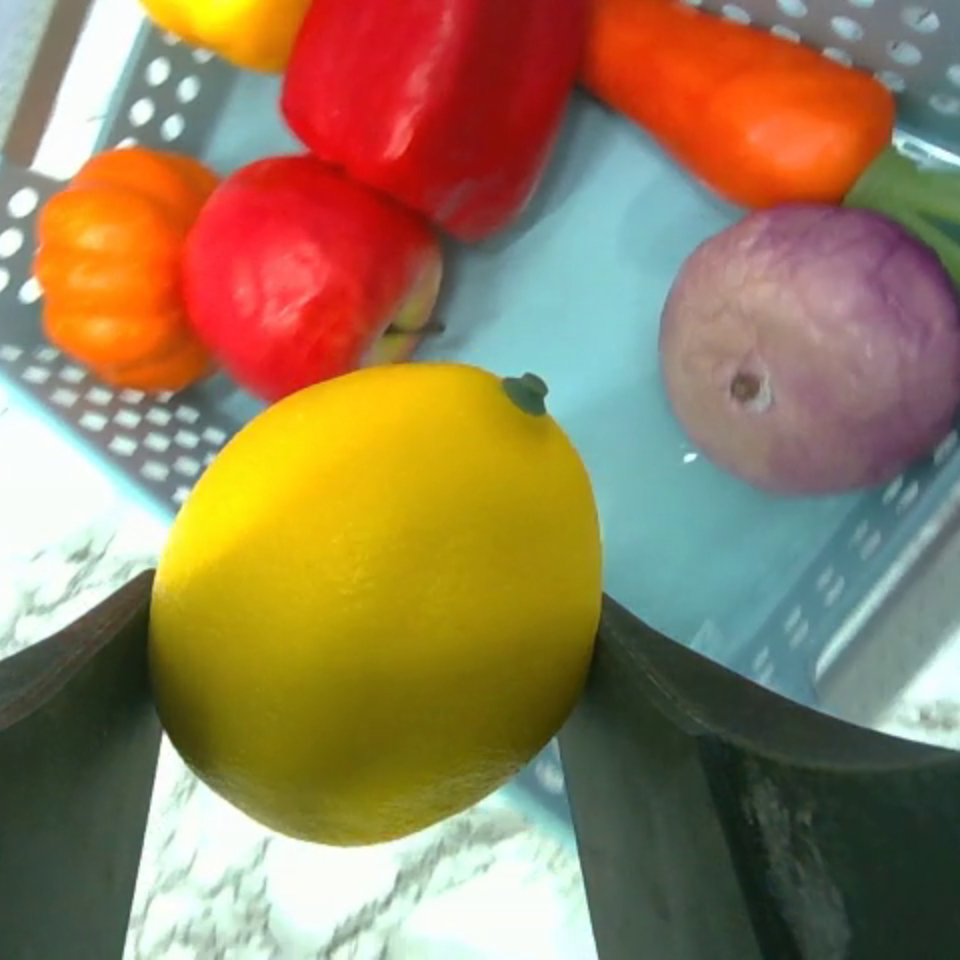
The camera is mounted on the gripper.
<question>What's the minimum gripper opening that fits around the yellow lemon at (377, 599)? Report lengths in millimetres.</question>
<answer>62 mm</answer>
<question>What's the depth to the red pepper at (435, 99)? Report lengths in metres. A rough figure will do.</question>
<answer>0.20 m</answer>
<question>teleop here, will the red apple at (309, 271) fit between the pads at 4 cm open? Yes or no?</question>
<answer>no</answer>
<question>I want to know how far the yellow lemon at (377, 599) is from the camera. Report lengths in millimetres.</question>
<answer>95 mm</answer>
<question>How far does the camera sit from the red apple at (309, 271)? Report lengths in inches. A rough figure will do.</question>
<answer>9 in</answer>
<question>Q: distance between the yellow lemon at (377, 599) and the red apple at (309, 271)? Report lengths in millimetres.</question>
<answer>143 mm</answer>
